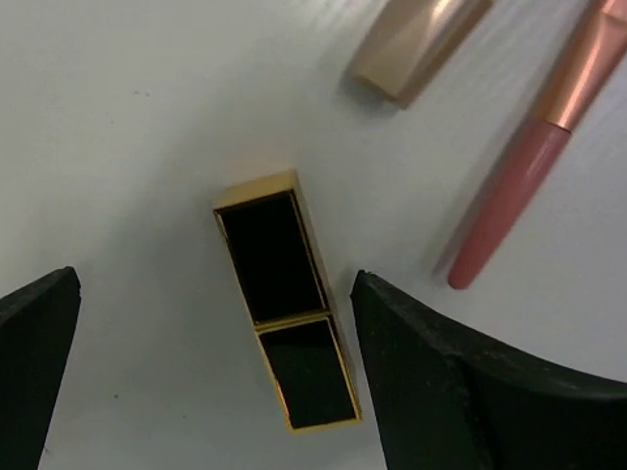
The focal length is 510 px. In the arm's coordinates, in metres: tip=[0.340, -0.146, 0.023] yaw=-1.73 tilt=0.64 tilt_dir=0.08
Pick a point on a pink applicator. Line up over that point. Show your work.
Pink applicator: at (618, 13)
Going straight down, the gripper lands at: (225, 264)
Error right in the picture ≈ 0.100 m
Error up in the picture ≈ 0.072 m
Picture right, in the arm's axes = (cos(yaw), sin(yaw)) = (cos(-1.73), sin(-1.73)) = (-0.159, -0.987)
Picture up, in the arm's axes = (-sin(yaw), cos(yaw)) = (0.987, -0.159)
Move = error right · picture right + error up · picture up = 0.100 · (-0.159, -0.987) + 0.072 · (0.987, -0.159) = (0.055, -0.110) m
Target = tip + move = (0.340, -0.146) + (0.055, -0.110) = (0.395, -0.256) m
Length of the move = √(0.055² + (-0.110)²) = 0.123 m
Lined up to begin with (within 0.02 m)? 0.123 ≥ 0.02, so no
